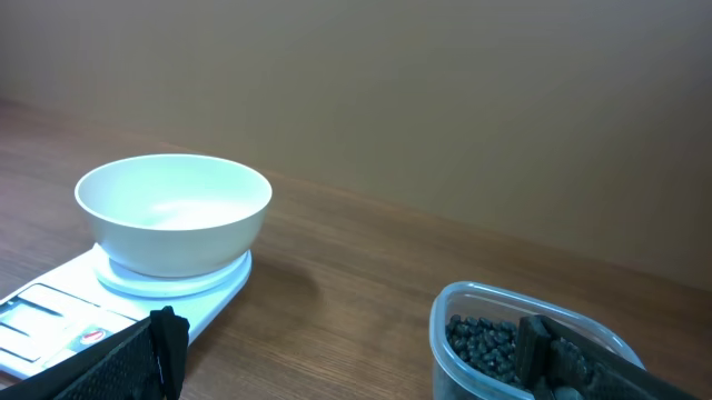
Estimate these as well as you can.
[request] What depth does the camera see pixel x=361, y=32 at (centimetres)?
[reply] It's 55.6 centimetres away.
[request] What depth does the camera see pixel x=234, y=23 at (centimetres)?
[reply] It's 60.3 centimetres away.
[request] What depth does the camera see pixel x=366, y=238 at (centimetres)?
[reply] It's 51.8 centimetres away.
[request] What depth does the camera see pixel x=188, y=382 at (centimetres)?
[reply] It's 27.6 centimetres away.
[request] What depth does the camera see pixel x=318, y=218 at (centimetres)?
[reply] It's 54.9 centimetres away.
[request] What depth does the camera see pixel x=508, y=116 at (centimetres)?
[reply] It's 54.3 centimetres away.
